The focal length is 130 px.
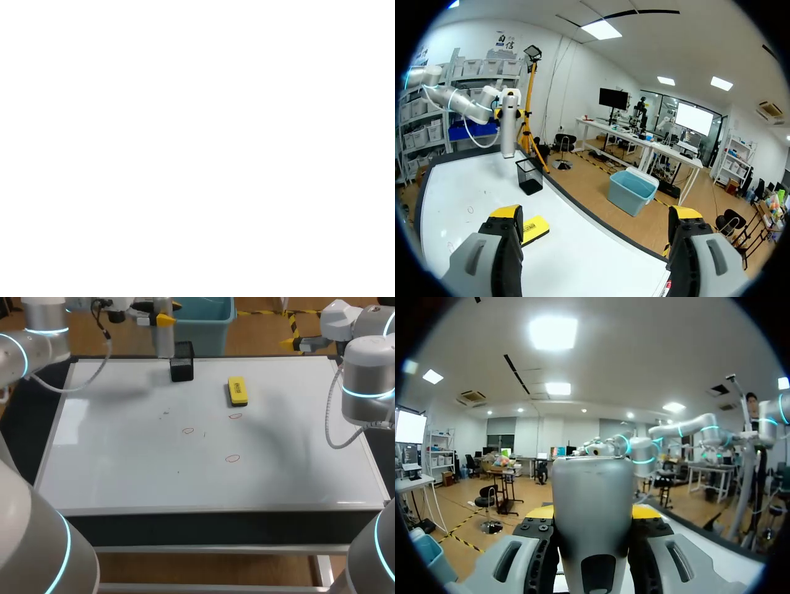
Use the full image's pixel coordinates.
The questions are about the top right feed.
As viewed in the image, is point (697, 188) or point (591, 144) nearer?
point (697, 188)

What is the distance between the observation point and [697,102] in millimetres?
3921

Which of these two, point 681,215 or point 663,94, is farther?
point 663,94

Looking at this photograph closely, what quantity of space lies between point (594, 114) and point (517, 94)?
3430 mm

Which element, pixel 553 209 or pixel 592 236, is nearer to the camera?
pixel 592 236

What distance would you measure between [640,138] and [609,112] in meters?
2.51

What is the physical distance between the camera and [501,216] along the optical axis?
6.2 centimetres

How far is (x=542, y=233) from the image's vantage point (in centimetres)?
24.7

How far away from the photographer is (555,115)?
2.73 meters

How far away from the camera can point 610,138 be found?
164.14 inches

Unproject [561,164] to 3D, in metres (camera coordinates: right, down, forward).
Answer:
(-0.579, 0.223, 2.129)

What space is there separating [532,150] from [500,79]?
1350mm

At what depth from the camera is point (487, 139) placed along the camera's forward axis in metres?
1.49

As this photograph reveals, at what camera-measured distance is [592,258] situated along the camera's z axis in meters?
0.23

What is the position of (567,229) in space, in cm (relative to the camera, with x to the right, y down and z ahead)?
(-7.8, 21.0, 29.9)

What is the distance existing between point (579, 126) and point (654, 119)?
358.5 cm

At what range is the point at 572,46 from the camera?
2283mm
